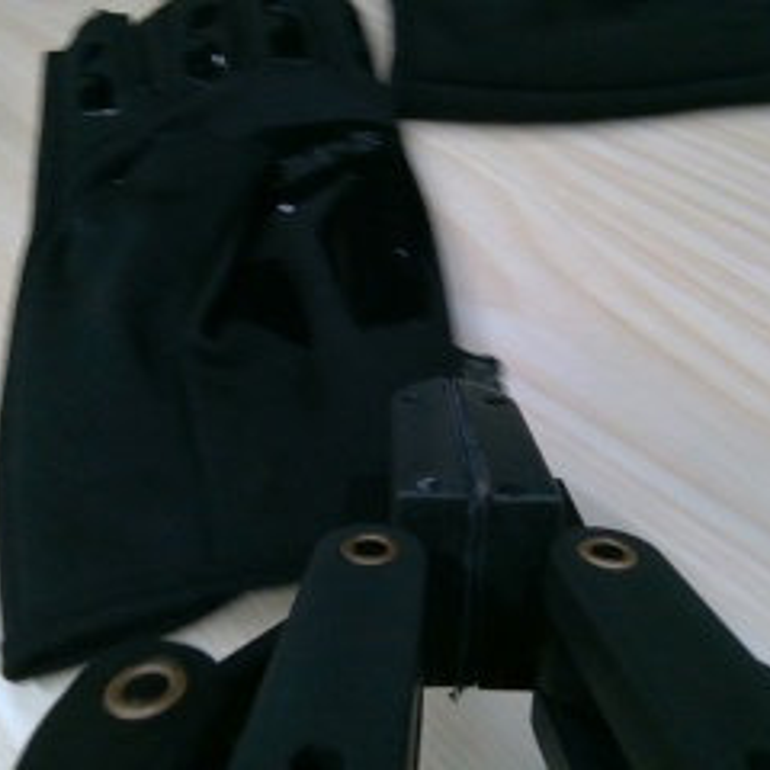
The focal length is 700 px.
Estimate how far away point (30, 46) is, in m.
0.230
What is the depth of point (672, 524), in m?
0.135
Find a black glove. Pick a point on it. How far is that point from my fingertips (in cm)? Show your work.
Where the fingertips would meet: pixel (432, 425), depth: about 11.2 cm
Black glove: pixel (229, 306), depth: about 15.5 cm
Ahead = object depth - fingertip depth = 15.5 - 11.2 = 4.3 cm
Right of the fingertips: about -4.2 cm
Down from the fingertips: about -2.4 cm
Distance = sqrt(ahead^2 + right^2 + down^2) = sqrt(4.3^2 + (-4.2)^2 + (-2.4)^2) = 6.5 cm
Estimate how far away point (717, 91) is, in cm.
19.0
